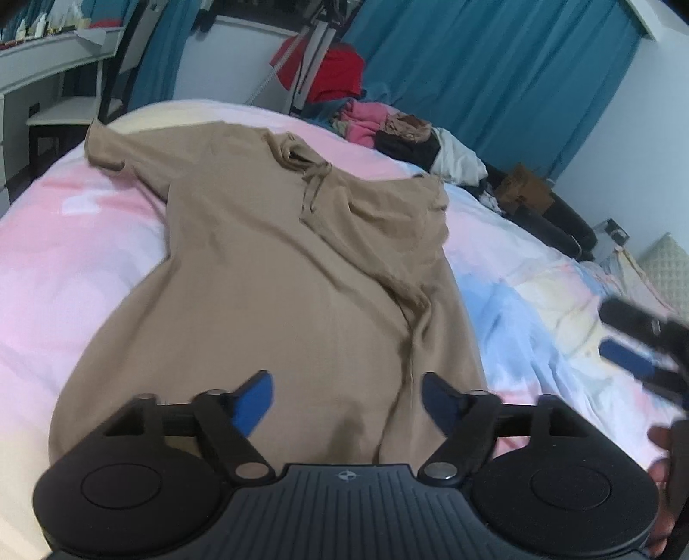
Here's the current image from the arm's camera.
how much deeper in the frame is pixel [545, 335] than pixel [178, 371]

roughly 25.4 centimeters

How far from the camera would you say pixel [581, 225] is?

roughly 143.1 centimeters

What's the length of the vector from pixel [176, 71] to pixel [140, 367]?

roughly 173.7 centimeters

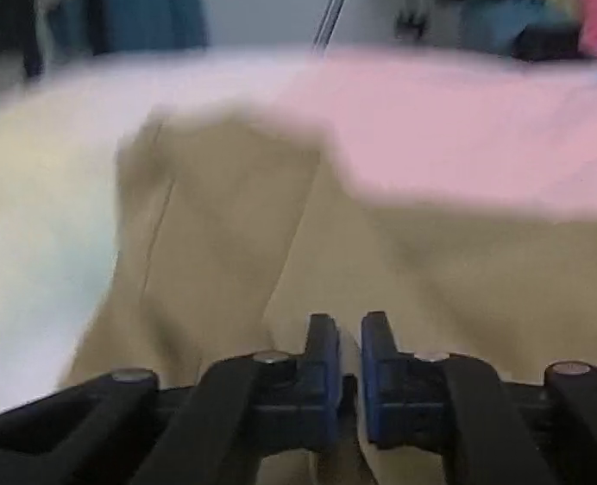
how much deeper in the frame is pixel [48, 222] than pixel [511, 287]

roughly 15.4 centimeters

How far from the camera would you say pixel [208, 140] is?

roughly 22.8 centimeters

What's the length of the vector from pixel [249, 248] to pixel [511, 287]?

roughly 8.1 centimeters

